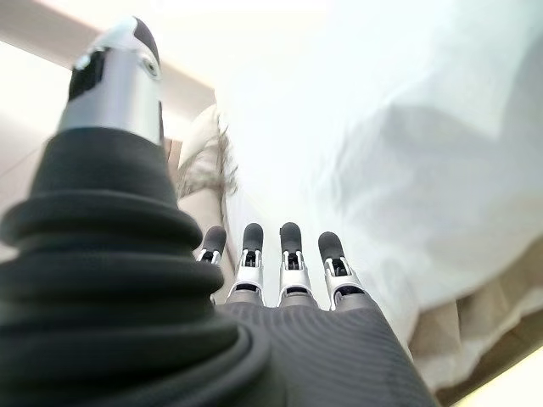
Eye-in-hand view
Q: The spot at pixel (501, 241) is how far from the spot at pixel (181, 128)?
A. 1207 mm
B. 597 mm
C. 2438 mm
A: C
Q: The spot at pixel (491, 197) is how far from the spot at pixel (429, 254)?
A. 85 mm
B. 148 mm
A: A
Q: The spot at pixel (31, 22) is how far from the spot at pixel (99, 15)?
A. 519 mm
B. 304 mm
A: A
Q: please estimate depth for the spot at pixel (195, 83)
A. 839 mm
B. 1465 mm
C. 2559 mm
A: C
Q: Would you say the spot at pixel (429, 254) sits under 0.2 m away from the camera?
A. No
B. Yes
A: A
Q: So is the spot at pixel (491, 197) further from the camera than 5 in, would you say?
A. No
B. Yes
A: B
